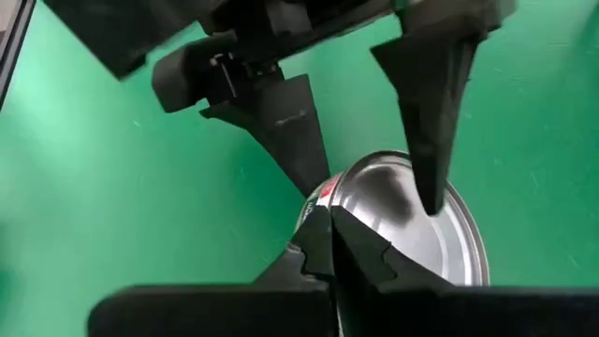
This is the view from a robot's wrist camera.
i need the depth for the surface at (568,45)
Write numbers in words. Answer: twenty-three centimetres
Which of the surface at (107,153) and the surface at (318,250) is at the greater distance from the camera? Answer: the surface at (107,153)
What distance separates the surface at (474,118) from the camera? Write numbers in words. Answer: twenty centimetres
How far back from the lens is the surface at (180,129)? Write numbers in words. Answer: twenty-three centimetres
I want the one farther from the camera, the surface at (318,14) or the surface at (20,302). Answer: the surface at (20,302)
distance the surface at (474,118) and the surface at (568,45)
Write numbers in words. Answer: ten centimetres
